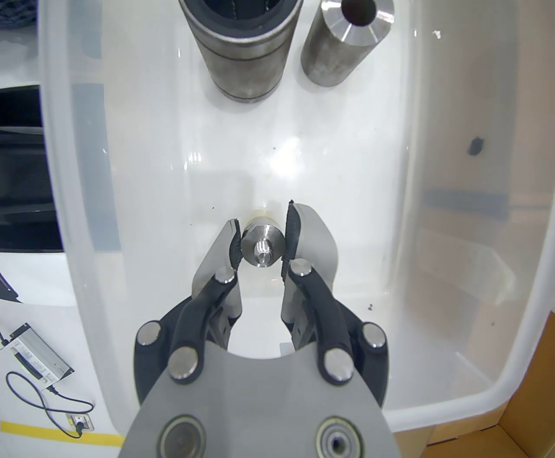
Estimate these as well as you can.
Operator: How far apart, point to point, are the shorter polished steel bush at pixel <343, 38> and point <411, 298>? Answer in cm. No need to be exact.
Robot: about 18 centimetres
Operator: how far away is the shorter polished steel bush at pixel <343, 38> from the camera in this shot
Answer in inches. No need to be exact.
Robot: about 4 inches
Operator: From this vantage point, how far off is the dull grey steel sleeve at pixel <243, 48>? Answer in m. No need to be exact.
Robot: about 0.08 metres
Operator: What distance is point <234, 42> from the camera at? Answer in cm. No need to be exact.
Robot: about 8 centimetres
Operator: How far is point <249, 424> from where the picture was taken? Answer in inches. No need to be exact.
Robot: about 2 inches
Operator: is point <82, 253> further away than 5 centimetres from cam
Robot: yep
